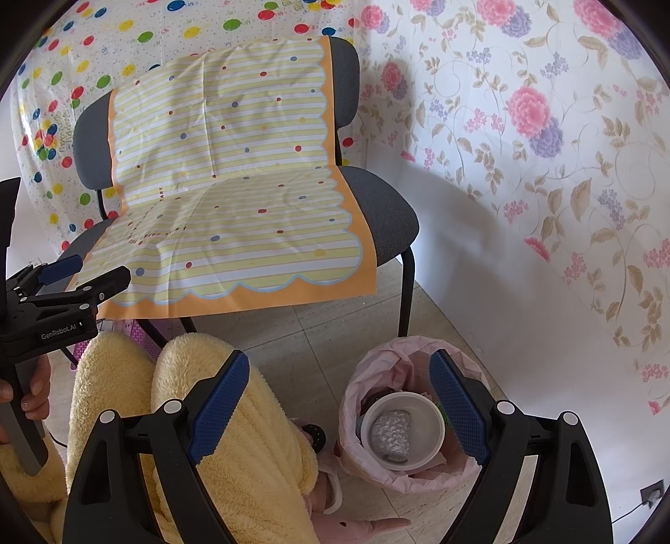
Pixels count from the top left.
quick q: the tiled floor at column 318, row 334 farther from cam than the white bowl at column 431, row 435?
yes

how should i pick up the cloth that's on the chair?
pinch an edge and lift gently

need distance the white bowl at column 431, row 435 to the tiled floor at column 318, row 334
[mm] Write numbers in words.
four hundred eighty-nine millimetres

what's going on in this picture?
someone in fluffy yellow clothes is holding a black gripper in front of a dark chair draped with a striped, dotted cloth, with a pink-lined bin beside it.

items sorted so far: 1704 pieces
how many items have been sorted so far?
1704 pieces

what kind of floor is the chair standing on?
it's standing on a beige tiled floor.

